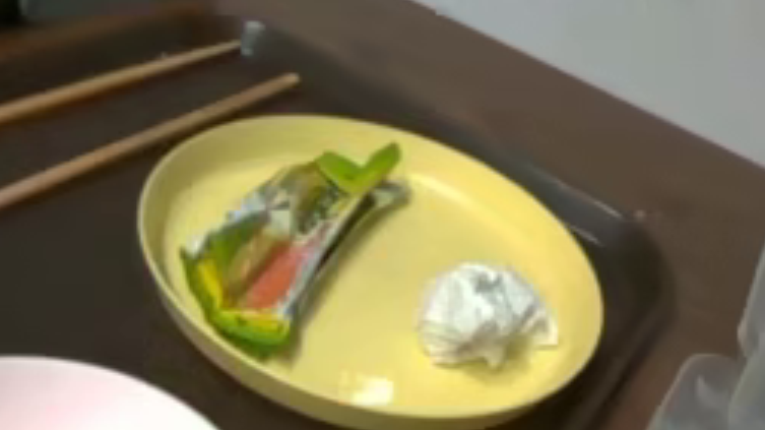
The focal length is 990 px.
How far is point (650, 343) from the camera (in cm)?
41.3
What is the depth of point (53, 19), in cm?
51.7
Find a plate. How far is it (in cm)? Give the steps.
Location: (358, 376)
Endpoints: (143, 202), (594, 352)
Apparent size = √((594 - 143)² + (352 - 202)²) = 475 px
Real size ≈ 18.2 cm
Distance = focal length × real size / apparent size = 990 × 18.2 / 475 = 37.9 cm
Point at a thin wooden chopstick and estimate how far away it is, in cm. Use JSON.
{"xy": [92, 160], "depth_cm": 41.0}
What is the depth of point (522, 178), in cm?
49.6
